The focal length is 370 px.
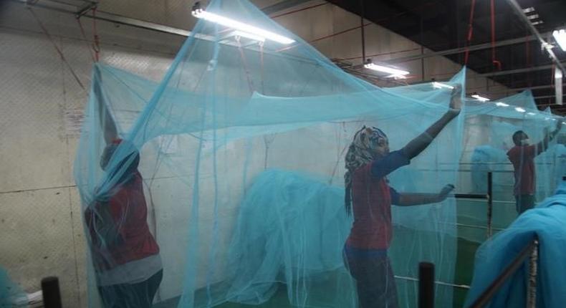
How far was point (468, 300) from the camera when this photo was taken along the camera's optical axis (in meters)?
1.78

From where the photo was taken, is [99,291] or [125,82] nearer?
[99,291]

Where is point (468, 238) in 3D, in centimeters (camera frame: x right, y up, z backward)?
(260, -118, -511)

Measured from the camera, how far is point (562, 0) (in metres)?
5.93

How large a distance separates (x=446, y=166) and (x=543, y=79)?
38.0 feet

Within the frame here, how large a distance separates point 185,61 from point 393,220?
65.3 inches

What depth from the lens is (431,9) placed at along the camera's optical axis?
21.4 feet

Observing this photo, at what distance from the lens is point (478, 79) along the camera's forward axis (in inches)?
436

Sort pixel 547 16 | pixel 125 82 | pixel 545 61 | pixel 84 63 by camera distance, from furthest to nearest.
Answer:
pixel 545 61 → pixel 547 16 → pixel 84 63 → pixel 125 82

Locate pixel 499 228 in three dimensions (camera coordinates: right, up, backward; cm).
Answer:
(295, -102, -499)

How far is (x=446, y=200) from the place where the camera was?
2.54 meters

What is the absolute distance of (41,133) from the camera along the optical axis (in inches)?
111

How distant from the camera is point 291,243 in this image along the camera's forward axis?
3193mm

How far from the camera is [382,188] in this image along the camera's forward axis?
1.99 metres

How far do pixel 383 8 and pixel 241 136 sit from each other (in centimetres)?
507

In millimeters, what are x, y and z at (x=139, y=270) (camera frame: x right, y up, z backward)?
(-724, -587, -1844)

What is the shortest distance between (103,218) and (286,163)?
147 centimetres

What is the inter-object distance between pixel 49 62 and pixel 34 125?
51 cm

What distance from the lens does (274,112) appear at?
213 cm

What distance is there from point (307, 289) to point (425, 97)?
1.75 meters

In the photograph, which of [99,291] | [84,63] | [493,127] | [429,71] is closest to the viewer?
[99,291]

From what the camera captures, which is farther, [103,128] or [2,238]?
[2,238]

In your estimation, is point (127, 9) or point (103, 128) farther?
point (127, 9)
